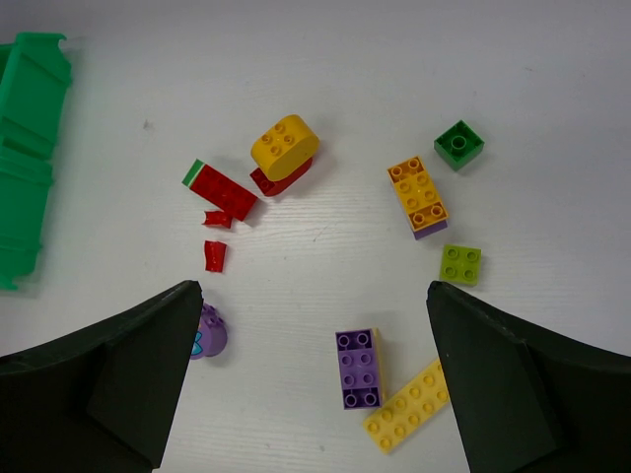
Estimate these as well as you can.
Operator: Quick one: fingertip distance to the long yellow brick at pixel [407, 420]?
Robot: Roughly 23.8 centimeters
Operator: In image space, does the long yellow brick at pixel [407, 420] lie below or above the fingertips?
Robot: Below
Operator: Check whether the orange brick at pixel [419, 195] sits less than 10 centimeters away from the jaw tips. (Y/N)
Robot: N
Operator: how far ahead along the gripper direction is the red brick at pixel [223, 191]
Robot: Roughly 21.1 centimeters
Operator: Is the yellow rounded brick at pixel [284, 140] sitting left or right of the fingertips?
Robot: Left
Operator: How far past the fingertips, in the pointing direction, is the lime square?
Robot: Roughly 12.0 centimeters
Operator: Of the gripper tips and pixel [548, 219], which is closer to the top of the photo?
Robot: Pixel [548, 219]
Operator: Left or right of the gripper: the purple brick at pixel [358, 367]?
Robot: Right
